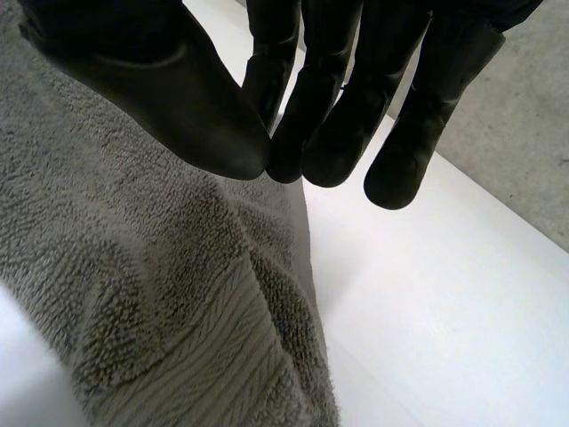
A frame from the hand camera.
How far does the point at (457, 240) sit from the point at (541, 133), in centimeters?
32.9
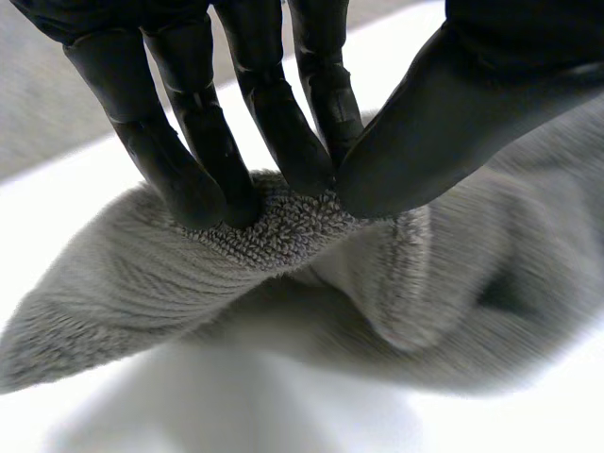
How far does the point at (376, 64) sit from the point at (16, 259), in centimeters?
52.1
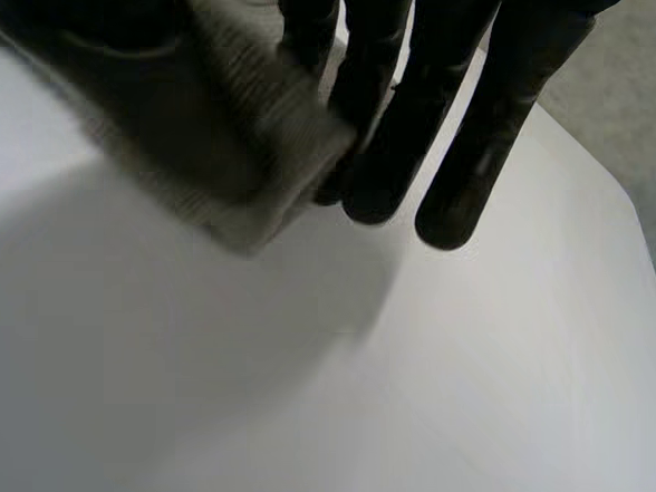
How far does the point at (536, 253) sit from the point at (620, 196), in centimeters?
35.0
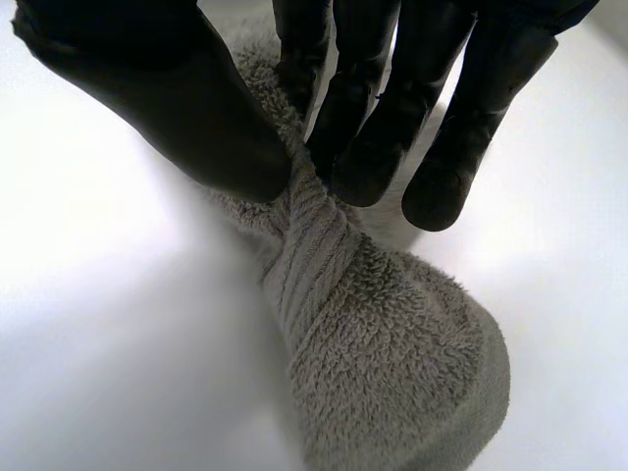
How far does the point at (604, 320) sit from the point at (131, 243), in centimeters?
31.3
